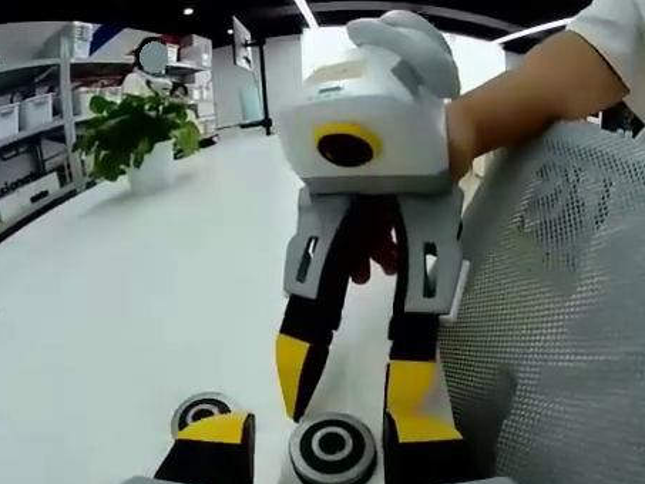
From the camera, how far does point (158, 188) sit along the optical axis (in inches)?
28.34

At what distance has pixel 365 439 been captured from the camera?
0.122 m

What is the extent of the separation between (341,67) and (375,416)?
177mm

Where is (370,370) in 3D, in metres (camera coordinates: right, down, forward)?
(0.032, 0.084, 0.183)

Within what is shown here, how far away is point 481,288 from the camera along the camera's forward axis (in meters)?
0.204

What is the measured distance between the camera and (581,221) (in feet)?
0.447

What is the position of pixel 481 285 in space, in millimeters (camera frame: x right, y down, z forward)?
(121, 31, 205)

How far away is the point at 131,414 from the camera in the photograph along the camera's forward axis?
0.145 meters

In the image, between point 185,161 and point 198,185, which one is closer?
point 198,185

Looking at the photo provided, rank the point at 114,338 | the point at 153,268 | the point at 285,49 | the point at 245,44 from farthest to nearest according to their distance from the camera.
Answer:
the point at 285,49, the point at 245,44, the point at 153,268, the point at 114,338

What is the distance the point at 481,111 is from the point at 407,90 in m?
0.128

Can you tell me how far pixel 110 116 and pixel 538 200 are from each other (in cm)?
87.4

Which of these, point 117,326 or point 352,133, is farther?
point 117,326

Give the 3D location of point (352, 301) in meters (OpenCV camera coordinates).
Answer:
(0.026, 0.050, 0.254)

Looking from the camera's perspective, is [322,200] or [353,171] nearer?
[353,171]

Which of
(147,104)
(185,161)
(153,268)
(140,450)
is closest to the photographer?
(140,450)

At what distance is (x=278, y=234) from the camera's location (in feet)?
1.284

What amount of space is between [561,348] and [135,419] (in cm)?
26.3

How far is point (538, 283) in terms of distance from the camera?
155 mm

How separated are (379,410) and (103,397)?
0.196 m

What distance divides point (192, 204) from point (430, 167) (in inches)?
20.71

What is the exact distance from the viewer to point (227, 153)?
4.020 ft

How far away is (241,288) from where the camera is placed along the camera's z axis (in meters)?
0.280
